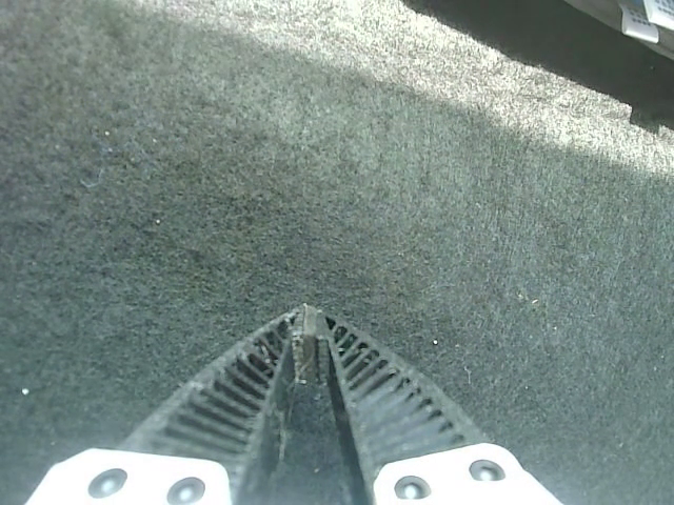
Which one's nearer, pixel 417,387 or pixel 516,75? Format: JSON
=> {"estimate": "pixel 417,387"}
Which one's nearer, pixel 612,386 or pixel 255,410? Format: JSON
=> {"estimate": "pixel 255,410"}
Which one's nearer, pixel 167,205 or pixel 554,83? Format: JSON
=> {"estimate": "pixel 167,205"}
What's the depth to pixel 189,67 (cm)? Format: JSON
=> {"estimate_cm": 15.2}
